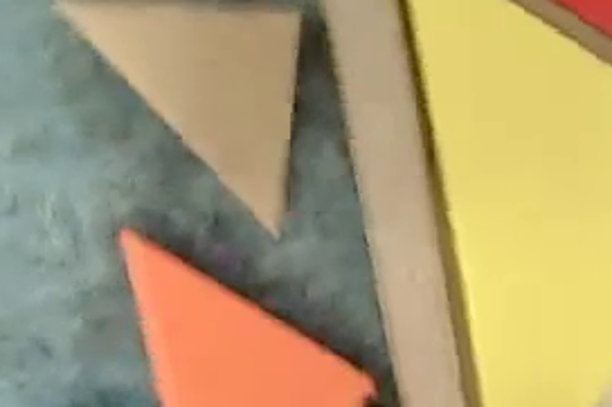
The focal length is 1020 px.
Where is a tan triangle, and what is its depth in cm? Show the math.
Position in the image: (208, 84)
Endpoints: (163, 119), (281, 5)
Size in pixels = √((281 - 163)² + (119 - 5)²) = 164 px
True size ≈ 2.2 cm
Distance from the camera = focal length × true size / size in pixels = 1020 × 2.2 / 164 = 13.7 cm
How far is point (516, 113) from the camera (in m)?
0.137
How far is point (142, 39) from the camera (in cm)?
13.4
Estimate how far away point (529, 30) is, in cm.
13.3
